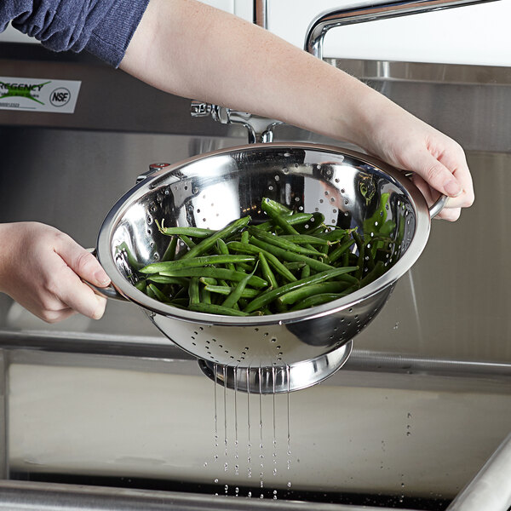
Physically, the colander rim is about 0.260 m in length.
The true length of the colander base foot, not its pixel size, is 0.119 m.
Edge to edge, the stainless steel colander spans 0.286 m.
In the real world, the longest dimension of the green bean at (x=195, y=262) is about 0.102 m.
